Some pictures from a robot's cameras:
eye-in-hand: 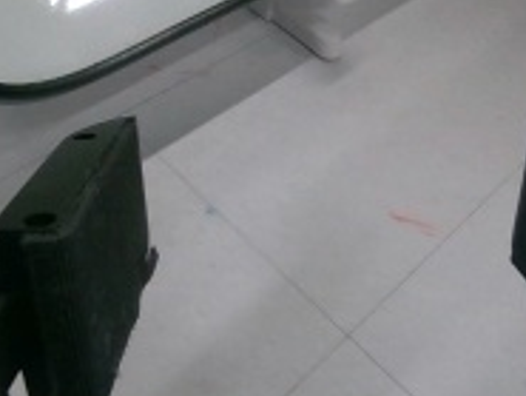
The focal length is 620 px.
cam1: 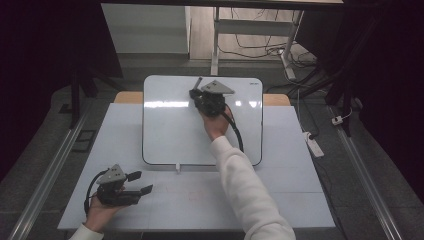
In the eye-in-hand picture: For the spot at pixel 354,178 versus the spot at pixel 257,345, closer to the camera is the spot at pixel 257,345.
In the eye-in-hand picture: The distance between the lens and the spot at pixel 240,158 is 18.2 centimetres.
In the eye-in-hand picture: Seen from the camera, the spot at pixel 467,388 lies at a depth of 14.8 centimetres.
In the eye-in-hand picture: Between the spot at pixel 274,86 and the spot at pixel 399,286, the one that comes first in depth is the spot at pixel 399,286.
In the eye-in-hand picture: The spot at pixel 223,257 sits 16.1 centimetres from the camera.
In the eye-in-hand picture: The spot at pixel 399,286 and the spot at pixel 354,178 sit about 3.7 centimetres from each other.
